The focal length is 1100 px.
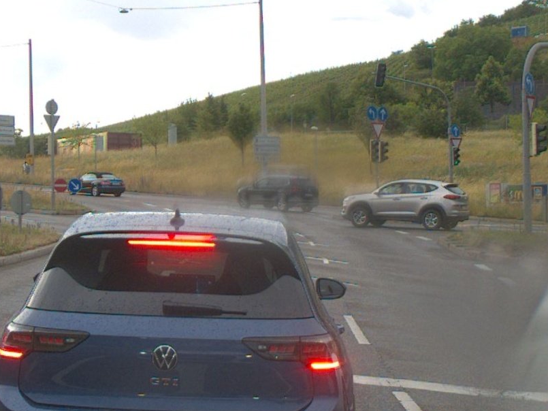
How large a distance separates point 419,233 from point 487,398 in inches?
1029

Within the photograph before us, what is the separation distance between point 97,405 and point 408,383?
562cm

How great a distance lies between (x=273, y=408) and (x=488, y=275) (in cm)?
1850

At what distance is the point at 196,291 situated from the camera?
15.8 ft

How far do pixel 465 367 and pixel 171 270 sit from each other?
6729 millimetres

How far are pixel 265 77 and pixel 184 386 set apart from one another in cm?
6401

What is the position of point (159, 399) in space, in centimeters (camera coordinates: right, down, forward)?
(-49, 79, 467)

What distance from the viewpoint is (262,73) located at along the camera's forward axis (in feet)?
223

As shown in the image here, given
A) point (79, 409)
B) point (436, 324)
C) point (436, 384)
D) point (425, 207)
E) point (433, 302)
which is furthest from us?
point (425, 207)

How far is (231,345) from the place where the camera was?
4666 mm

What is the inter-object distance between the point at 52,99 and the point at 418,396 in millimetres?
39608

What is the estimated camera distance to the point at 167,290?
484 cm

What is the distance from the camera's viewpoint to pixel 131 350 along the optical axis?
4622 millimetres

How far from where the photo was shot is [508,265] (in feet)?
82.0

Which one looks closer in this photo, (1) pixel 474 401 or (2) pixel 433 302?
(1) pixel 474 401

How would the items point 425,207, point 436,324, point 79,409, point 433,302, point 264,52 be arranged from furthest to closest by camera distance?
point 264,52 > point 425,207 > point 433,302 > point 436,324 > point 79,409

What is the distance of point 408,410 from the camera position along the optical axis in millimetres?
8598

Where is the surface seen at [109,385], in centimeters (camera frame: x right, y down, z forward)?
(-70, 74, 467)

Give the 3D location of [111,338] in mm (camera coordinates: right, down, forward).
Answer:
(-693, 540, 4649)

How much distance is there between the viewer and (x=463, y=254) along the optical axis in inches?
1085

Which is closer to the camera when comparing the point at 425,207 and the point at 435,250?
the point at 435,250

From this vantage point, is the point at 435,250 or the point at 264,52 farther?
the point at 264,52

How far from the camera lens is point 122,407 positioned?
4.64 meters
